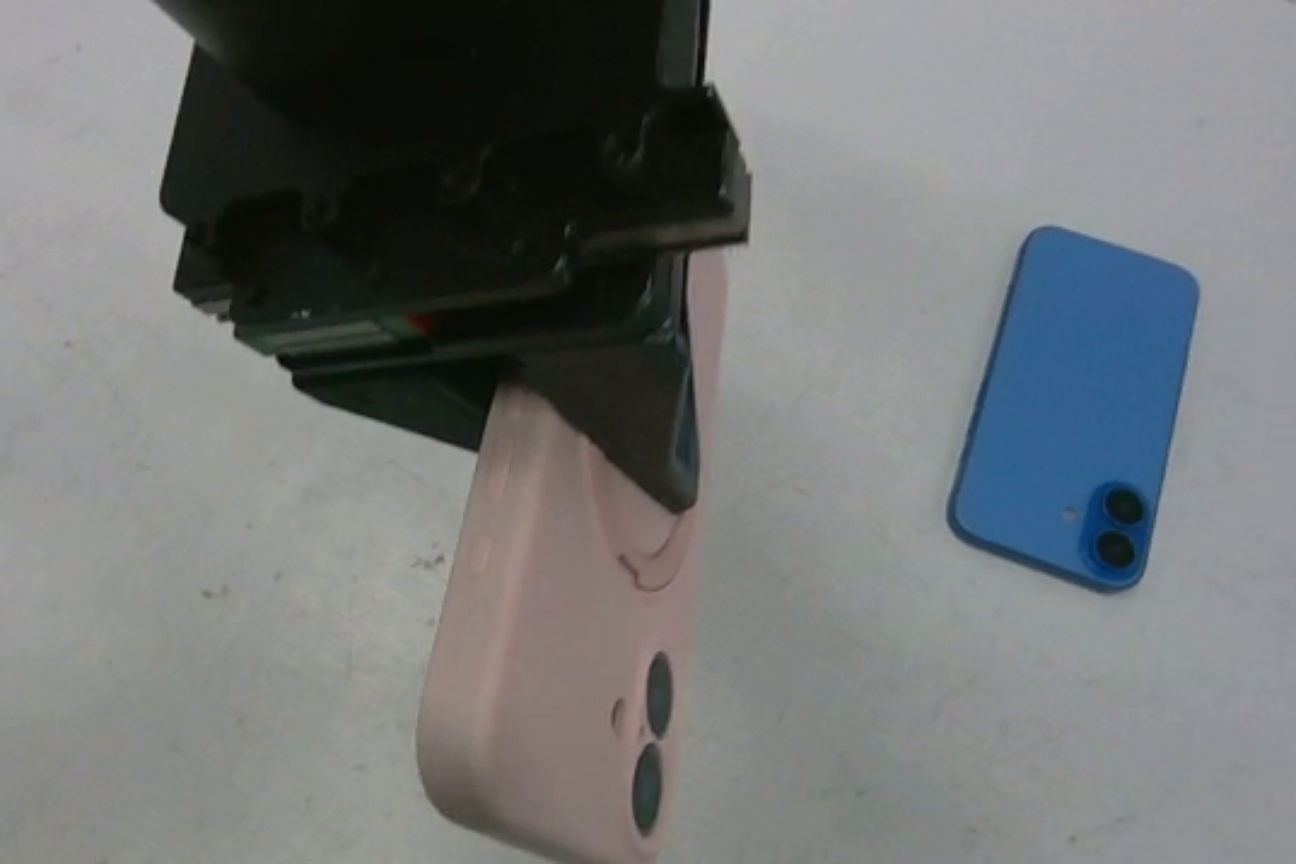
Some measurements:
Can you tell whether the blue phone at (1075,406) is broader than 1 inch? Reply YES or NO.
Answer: YES
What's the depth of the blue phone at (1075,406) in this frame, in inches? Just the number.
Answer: 13.0
